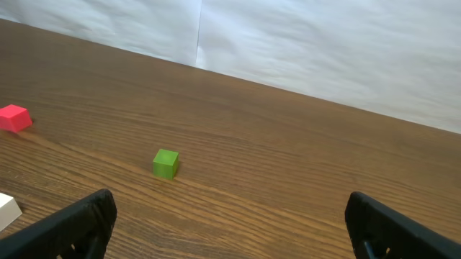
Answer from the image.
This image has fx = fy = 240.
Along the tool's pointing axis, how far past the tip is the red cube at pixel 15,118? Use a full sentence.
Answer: Along where the gripper points, the separation between its tips and the red cube at pixel 15,118 is 22.1 cm.
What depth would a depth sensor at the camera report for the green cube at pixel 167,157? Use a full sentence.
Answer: The camera is separated from the green cube at pixel 167,157 by 31.5 cm.
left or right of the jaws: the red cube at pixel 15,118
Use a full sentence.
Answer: With the gripper as reference, the red cube at pixel 15,118 sits to the left.
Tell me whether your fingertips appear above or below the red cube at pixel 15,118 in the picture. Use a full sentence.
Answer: In the picture, the fingertips are below the red cube at pixel 15,118.
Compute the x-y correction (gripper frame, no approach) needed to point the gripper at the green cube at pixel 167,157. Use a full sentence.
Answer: To center the green cube at pixel 167,157 on the tool axis, the gripper moves 8.6 cm to the left and 10.6 cm down.
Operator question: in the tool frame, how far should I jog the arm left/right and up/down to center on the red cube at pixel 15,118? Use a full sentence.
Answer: To center the red cube at pixel 15,118 on the tool axis, the gripper moves 30.6 cm to the left and 6.6 cm down.
